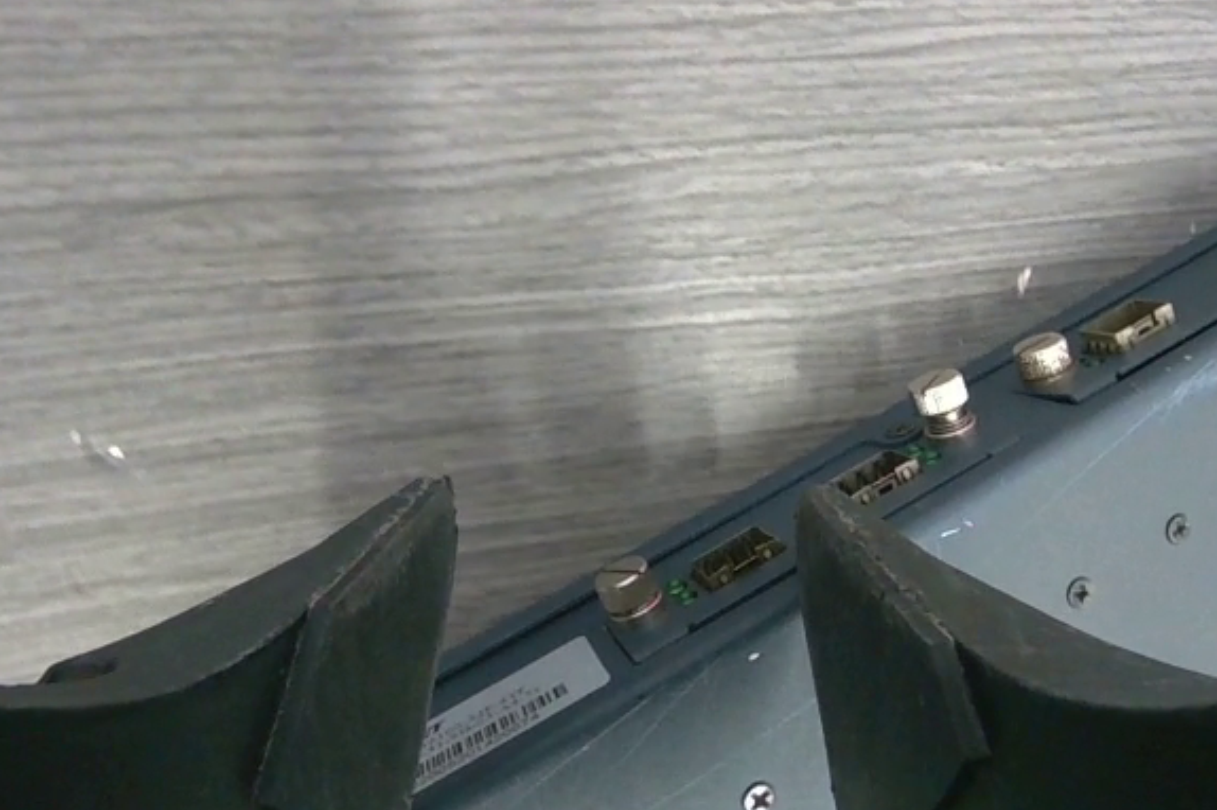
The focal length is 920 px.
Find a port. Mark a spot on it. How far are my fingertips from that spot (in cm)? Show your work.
Where the fingertips would meet: at (622, 504), depth ≈ 14.9 cm
Port: at (753, 548), depth ≈ 16.5 cm
Ahead = object depth - fingertip depth = 16.5 - 14.9 = 1.6 cm
Right of the fingertips ≈ 2.3 cm
Down from the fingertips ≈ 1.0 cm
Distance = √(ahead² + right² + down²) = √(1.6² + 2.3² + 1.0²) = 3.0 cm
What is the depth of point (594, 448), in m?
0.179
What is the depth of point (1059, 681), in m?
0.067
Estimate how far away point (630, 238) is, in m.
0.176
